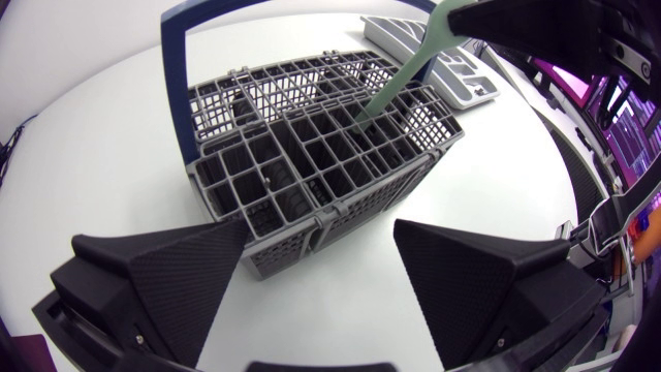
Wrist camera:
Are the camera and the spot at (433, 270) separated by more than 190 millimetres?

no

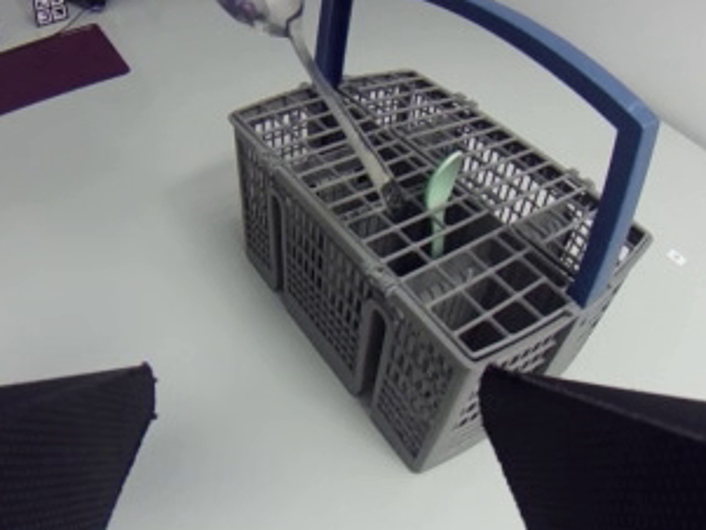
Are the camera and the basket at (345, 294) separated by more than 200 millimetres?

yes

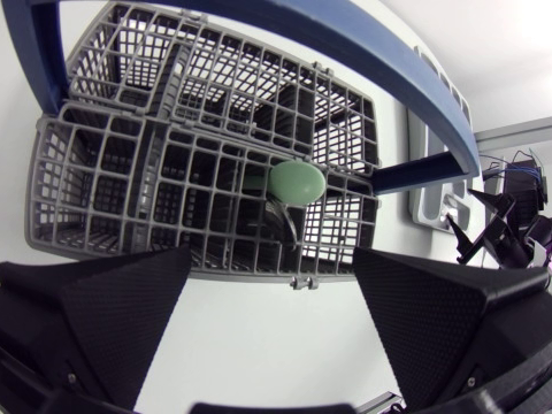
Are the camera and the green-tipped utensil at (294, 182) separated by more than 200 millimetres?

no

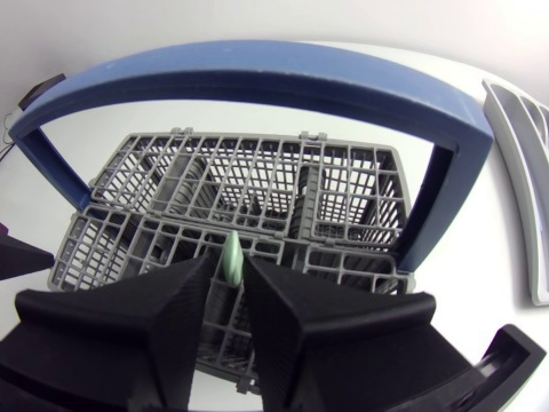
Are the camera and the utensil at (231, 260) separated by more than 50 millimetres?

yes

